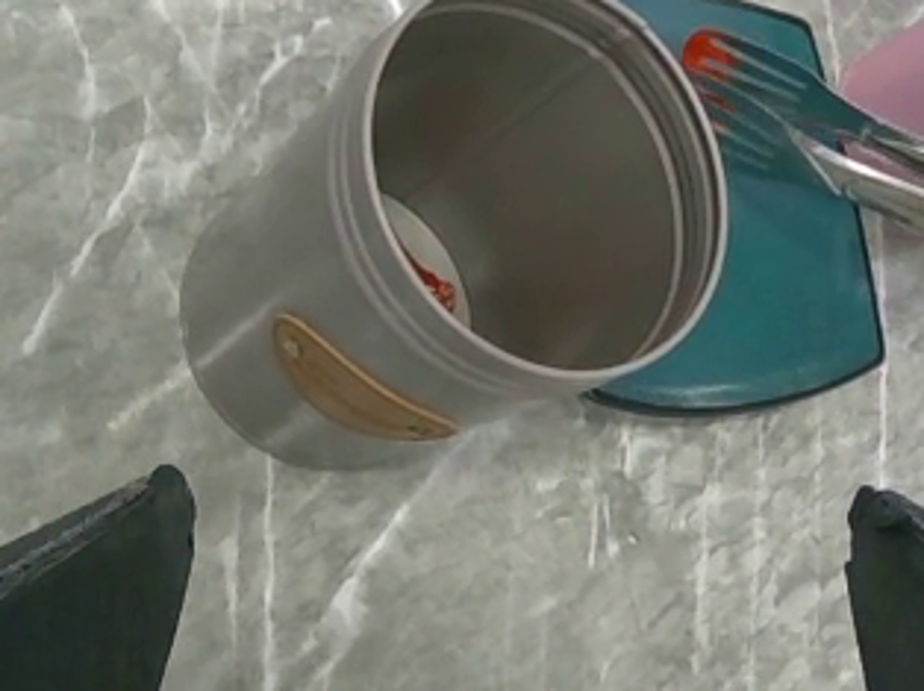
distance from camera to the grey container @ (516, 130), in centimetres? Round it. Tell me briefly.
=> Looks like 36 centimeters.
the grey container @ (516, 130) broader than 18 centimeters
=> no
